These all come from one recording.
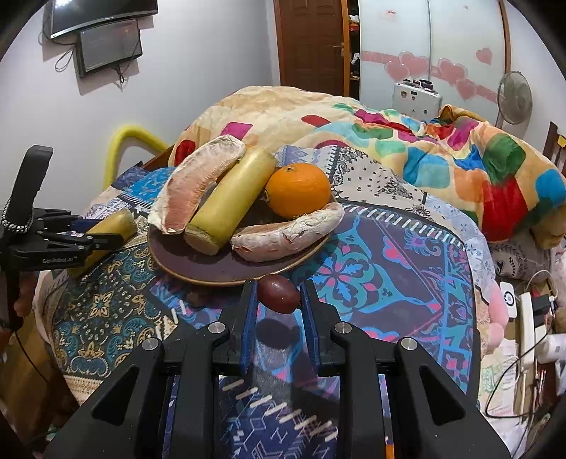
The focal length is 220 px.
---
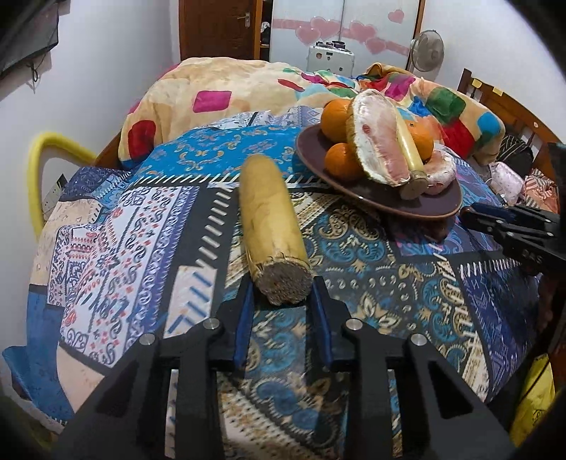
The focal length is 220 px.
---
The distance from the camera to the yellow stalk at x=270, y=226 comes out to 0.12 m.
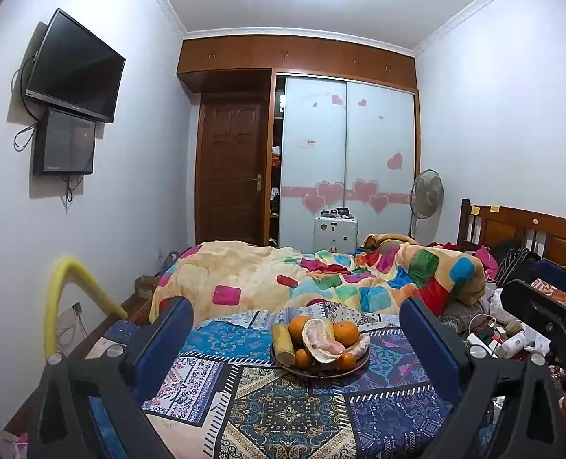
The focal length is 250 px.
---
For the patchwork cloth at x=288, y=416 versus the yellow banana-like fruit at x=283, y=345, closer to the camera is the patchwork cloth.
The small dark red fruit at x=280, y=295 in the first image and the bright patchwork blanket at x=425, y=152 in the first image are 0.53 m apart.
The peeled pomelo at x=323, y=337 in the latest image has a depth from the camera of 0.41 m.
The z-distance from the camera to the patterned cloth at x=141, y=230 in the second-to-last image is 0.15 m.
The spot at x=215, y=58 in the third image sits 2.03 m from the camera.
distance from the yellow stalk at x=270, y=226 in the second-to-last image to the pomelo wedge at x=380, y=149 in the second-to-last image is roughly 0.11 m
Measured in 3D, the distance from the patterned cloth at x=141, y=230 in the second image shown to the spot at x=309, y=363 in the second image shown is 0.15 m.
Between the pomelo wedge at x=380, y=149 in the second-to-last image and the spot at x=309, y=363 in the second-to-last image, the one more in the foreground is the spot at x=309, y=363 in the second-to-last image.
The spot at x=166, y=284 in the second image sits 0.12 m from the camera.
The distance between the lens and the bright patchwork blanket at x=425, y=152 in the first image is 0.42 m.
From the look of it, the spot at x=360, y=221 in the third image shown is 2.34 m from the camera.
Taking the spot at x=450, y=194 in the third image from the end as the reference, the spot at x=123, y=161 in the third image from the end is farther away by 0.68 m.
